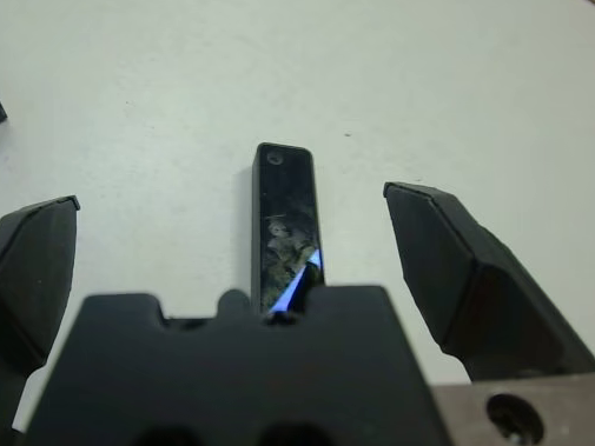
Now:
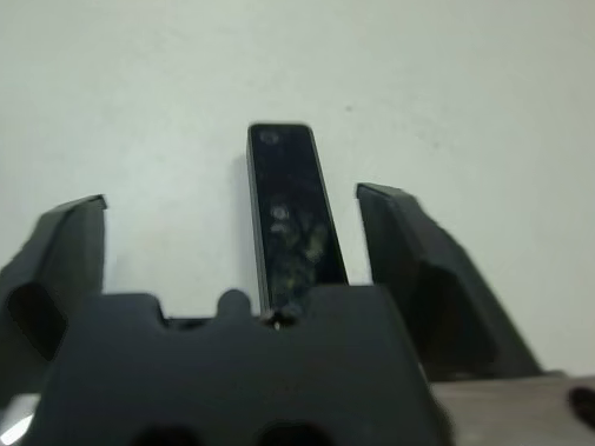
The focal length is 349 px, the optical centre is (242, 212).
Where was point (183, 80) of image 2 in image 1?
[200, 86]
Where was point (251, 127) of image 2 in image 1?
[260, 146]
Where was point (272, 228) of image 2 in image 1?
[269, 244]
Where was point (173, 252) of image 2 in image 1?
[179, 252]
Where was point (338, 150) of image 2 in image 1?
[334, 173]
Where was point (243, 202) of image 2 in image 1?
[244, 213]
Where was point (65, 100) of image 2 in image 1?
[89, 92]
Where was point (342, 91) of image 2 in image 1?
[344, 116]
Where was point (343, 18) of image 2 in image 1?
[355, 41]
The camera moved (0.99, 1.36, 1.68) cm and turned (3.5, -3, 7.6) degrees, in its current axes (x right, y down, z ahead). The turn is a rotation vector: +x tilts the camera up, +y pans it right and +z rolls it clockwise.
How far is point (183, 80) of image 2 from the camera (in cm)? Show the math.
In image 1: (200, 86)
Lens distortion: small
Without the rotation = (200, 86) rotated by (-3.5, 3, -7.6) degrees = (205, 115)
Parallax in y = 115 - 80 = 35 px
Pixels from centre = 115 - 212 = -97 px
Depth = (focal length * move down - pixels from centre * move ahead) / parallax = (349 * 1.36 - (-97) * 1.68) / 35 = (474.64 - (-162.96)) / 35 = 637.6 / 35 = 18.2 cm
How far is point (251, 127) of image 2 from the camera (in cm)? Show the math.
In image 1: (260, 146)
Lens distortion: small
Without the rotation = (260, 146) rotated by (-3.5, 3, -7.6) degrees = (271, 165)
Parallax in y = 165 - 127 = 38 px
Pixels from centre = 165 - 212 = -47 px
Depth = (focal length * move down - pixels from centre * move ahead) / parallax = (349 * 1.36 - (-47) * 1.68) / 38 = (474.64 - (-78.96)) / 38 = 553.6 / 38 = 14.6 cm
